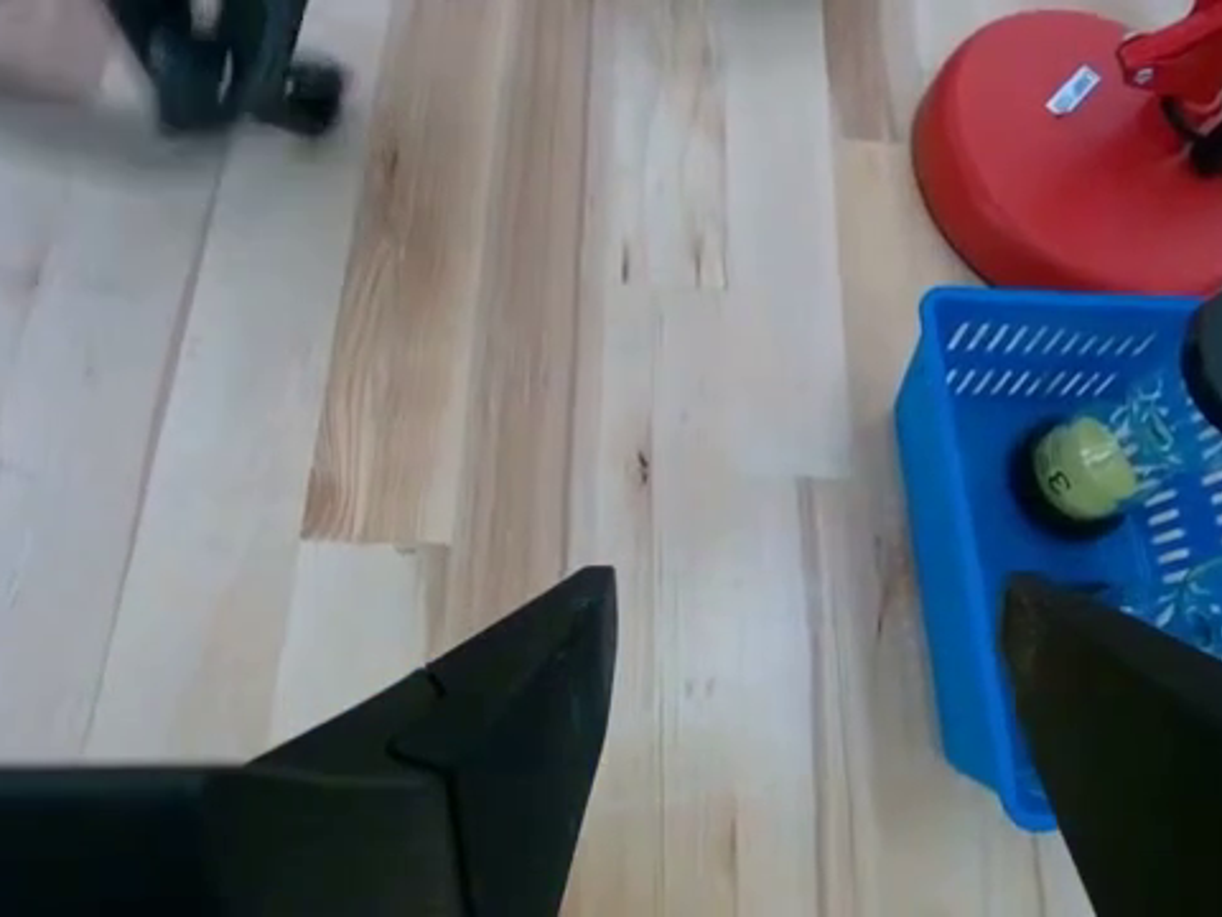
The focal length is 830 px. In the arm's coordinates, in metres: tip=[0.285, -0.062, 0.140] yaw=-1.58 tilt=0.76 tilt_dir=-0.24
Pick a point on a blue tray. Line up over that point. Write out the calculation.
Blue tray: pixel (973, 574)
Where the gripper would land: (655, 710)
Offset right in the picture ≈ 0.079 m
Offset up in the picture ≈ 0.033 m
Picture right, in the arm's axes = (cos(yaw), sin(yaw)) = (cos(-1.58), sin(-1.58)) = (-0.009, -1.000)
Picture up, in the arm's axes = (-sin(yaw), cos(yaw)) = (1.000, -0.009)
Move = offset right * picture right + offset up * picture up = 0.079 * (-0.009, -1.000) + 0.033 * (1.000, -0.009) = (0.032, -0.079) m
New position = tip + move = (0.285, -0.062) + (0.032, -0.079) = (0.317, -0.141) m
Length of the move = sqrt(0.032^2 + (-0.079)^2) = 0.085 m
Lined up before the move (within 0.02 m)? 0.085 >= 0.02, so no
